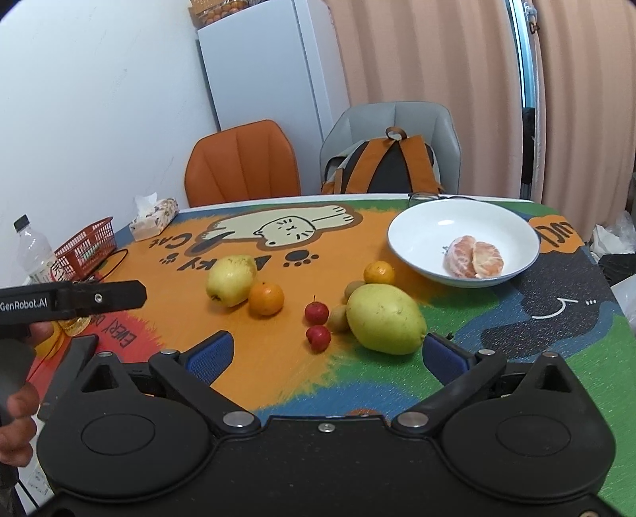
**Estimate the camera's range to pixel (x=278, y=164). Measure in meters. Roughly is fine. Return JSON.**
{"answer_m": 1.13}

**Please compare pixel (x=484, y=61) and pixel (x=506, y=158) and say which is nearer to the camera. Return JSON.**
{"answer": "pixel (x=484, y=61)"}

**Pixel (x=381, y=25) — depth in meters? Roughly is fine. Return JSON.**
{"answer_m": 1.15}

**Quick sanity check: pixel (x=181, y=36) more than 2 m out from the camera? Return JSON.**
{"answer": false}

